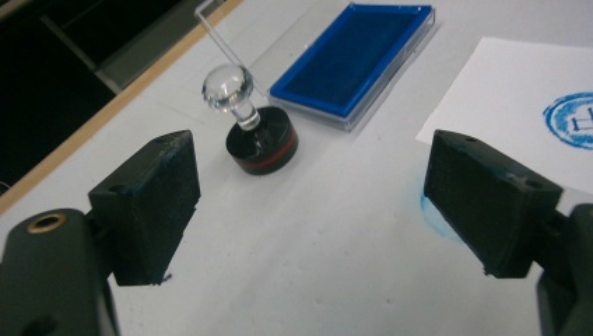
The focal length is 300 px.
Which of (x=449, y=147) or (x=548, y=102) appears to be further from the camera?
(x=548, y=102)

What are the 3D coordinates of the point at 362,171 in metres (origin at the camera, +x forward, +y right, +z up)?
(0.202, 0.044, -0.002)

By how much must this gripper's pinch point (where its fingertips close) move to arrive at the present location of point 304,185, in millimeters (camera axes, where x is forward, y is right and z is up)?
(105, 0, -16)

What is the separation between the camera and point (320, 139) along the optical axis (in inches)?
9.15

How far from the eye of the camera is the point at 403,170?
19.1cm

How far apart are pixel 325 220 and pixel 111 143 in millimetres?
282

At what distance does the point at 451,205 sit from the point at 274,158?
143 millimetres

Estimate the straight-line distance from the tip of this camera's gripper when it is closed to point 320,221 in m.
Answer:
0.09

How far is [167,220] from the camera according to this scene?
81mm

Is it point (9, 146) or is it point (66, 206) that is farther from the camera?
point (9, 146)

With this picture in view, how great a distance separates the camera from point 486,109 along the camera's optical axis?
19.5cm

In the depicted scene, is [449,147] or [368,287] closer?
[449,147]

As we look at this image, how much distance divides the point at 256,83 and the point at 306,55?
6.2cm

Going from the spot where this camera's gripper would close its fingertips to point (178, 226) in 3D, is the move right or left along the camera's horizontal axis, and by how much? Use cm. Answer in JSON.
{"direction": "left", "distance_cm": 3.9}

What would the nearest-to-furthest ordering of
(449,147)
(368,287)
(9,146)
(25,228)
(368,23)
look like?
1. (25,228)
2. (449,147)
3. (368,287)
4. (368,23)
5. (9,146)

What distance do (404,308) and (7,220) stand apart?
404 mm

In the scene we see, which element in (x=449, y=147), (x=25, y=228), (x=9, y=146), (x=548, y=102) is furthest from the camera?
(x=9, y=146)

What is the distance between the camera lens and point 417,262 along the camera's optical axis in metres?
0.16

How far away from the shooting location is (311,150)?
0.750ft

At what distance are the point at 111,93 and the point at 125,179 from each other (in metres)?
1.74

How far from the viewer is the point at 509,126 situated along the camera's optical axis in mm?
183

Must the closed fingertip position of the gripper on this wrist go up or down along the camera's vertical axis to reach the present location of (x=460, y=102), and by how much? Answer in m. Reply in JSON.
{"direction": "up", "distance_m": 0.040}

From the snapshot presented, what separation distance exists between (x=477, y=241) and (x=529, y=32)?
0.22m

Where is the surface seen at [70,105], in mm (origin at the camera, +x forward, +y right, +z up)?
(1418, -1067, 296)

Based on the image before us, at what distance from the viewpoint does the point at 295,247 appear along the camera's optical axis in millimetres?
187

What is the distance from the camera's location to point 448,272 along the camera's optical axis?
0.15 m

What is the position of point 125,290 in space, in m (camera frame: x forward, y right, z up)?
(0.212, -0.121, -0.086)
